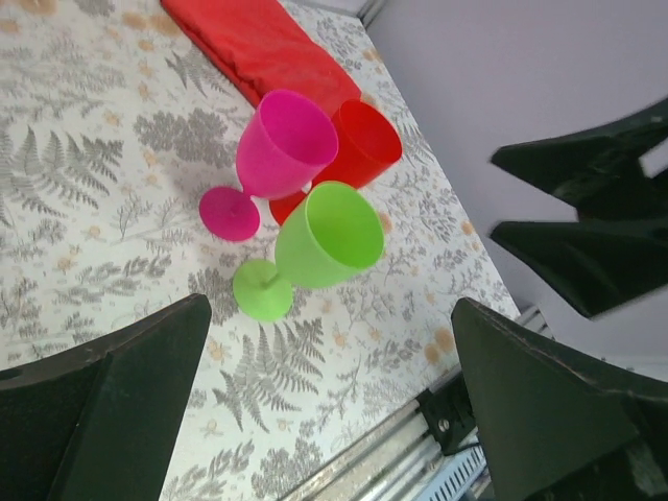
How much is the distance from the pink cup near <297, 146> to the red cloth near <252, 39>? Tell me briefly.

Roughly 28.3 cm.

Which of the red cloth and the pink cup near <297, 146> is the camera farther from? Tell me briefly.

The red cloth sits farther back.

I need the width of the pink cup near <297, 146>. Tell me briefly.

Roughly 7.5 cm.

